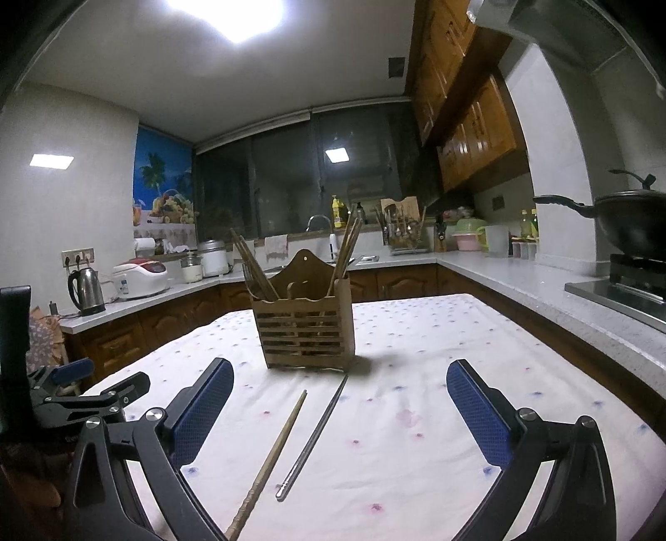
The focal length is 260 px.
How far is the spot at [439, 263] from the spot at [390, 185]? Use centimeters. 102.2 cm
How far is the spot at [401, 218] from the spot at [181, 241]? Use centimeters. 197.0 cm
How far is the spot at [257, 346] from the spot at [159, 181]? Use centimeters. 218.4 cm
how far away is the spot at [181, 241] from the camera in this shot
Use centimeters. 209.3 cm
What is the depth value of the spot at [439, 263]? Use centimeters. 131.4 cm
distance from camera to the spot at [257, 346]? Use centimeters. 50.2 cm
